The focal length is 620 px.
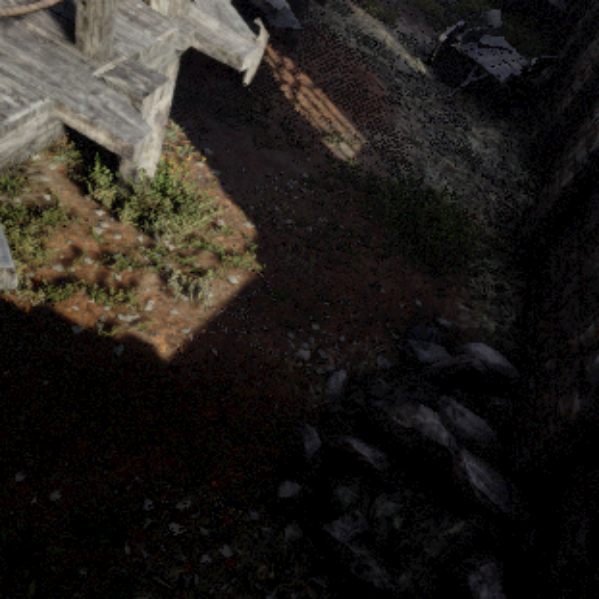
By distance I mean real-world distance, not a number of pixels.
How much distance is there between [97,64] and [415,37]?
13237 millimetres

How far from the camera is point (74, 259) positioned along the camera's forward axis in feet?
21.4

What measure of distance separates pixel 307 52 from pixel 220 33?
692 cm

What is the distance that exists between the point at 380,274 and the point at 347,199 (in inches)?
63.8

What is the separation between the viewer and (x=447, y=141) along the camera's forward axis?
490 inches

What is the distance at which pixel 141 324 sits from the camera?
20.3 ft

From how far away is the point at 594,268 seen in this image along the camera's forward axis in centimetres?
721

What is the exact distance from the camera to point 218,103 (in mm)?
9907

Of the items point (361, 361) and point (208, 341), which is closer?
point (208, 341)

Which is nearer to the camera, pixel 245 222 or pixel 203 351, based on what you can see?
pixel 203 351

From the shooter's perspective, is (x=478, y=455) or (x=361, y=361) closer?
(x=478, y=455)

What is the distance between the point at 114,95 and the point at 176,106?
4.77m

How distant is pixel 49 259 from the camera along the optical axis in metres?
6.25

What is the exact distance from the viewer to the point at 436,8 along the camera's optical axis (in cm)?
1891

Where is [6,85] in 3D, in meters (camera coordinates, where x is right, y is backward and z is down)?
(-1.81, -4.35, -1.31)

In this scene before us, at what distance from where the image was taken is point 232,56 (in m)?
6.16

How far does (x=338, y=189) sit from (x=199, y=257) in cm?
306

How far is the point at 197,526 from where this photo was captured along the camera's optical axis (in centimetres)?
479

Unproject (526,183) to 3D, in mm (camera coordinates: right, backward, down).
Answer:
(4601, -12299, -2281)

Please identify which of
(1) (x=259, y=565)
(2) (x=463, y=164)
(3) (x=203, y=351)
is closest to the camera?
(1) (x=259, y=565)

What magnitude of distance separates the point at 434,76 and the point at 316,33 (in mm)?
3076

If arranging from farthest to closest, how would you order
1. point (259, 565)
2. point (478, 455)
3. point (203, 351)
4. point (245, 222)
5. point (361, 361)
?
point (245, 222) → point (361, 361) → point (203, 351) → point (478, 455) → point (259, 565)

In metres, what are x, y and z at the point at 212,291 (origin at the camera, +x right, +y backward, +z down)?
(-0.90, -6.87, -0.04)
